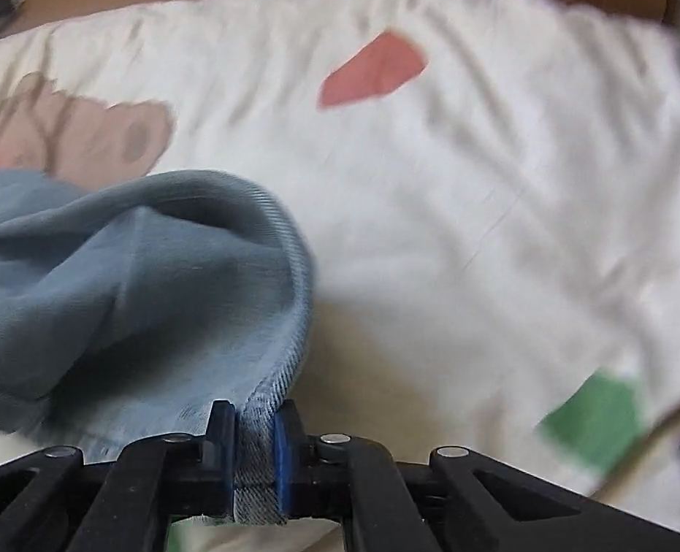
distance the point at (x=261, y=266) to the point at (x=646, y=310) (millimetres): 174
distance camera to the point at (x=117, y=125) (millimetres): 348
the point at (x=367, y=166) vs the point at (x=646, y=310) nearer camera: point at (x=646, y=310)
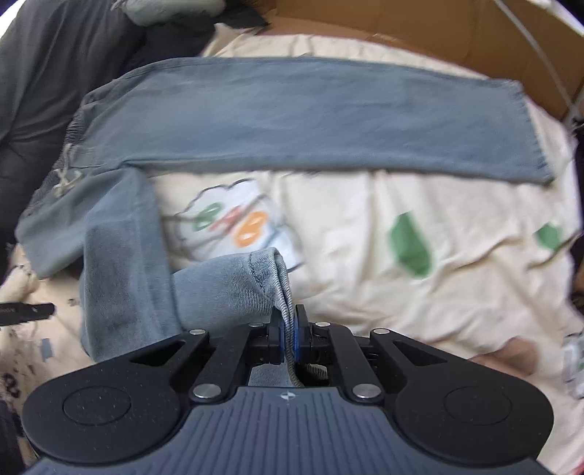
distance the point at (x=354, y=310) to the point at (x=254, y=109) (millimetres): 324
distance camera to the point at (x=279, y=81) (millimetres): 394
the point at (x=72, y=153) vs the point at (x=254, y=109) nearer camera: point at (x=254, y=109)
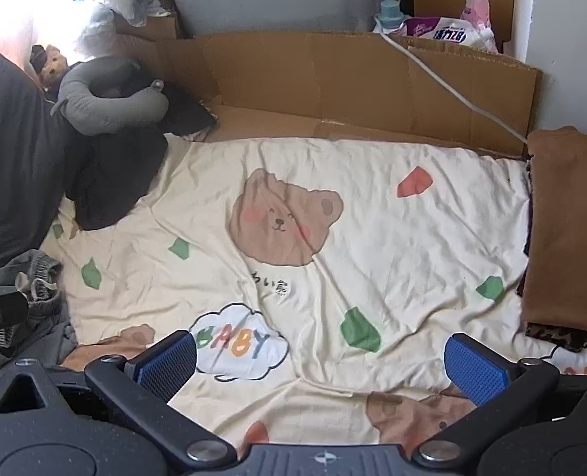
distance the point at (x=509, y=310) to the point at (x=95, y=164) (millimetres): 875
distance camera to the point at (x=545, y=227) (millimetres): 464
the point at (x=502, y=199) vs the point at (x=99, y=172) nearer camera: point at (x=502, y=199)
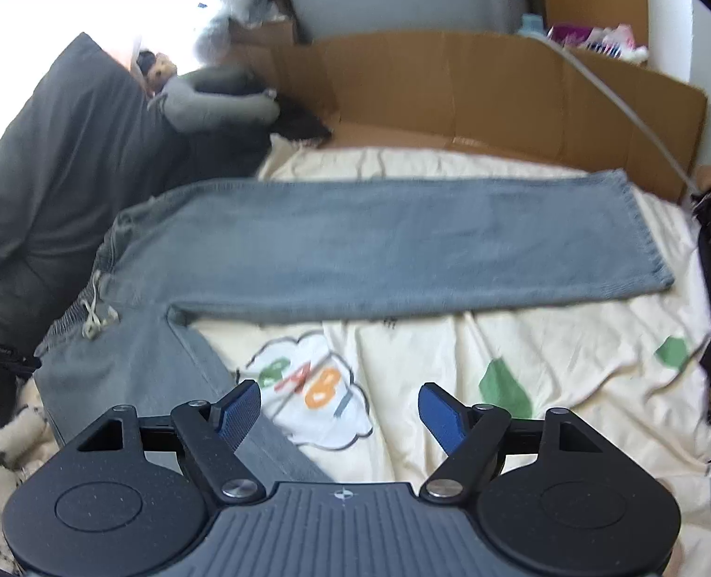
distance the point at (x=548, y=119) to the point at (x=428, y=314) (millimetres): 404
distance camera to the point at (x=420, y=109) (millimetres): 627
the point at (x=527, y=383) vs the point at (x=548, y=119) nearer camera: point at (x=527, y=383)
